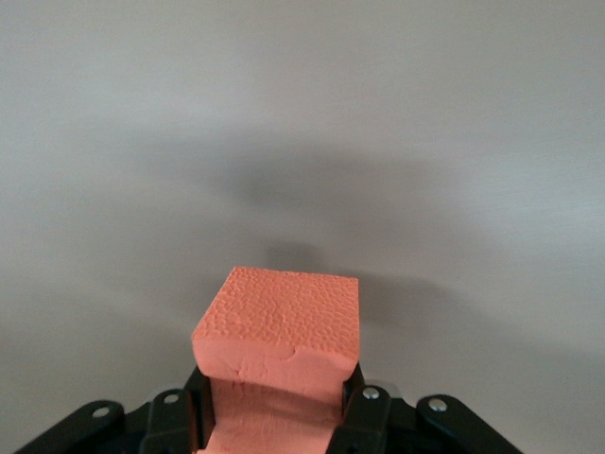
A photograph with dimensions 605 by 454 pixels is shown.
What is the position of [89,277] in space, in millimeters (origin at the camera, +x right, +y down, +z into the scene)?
(-179, 41, 302)

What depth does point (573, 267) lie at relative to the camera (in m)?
0.199

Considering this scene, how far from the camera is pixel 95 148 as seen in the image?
0.285 meters

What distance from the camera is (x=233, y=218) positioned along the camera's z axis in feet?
0.844

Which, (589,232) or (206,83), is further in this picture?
(206,83)

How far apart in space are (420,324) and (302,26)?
0.200m

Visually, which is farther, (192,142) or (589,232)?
(192,142)

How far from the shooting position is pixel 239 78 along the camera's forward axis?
9.62 inches

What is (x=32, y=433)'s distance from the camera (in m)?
0.343

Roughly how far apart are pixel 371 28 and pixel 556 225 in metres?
0.154

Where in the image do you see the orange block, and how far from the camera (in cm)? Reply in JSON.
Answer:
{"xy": [280, 326], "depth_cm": 13.2}

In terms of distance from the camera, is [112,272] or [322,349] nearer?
[322,349]

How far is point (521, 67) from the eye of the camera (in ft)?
0.644

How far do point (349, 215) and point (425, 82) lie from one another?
0.090 metres

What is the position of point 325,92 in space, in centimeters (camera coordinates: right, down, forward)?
(1.3, -8.5, 22.9)

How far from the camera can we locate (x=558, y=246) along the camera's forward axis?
7.89 inches

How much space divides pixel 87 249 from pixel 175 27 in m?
0.186

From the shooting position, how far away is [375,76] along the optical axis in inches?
8.62
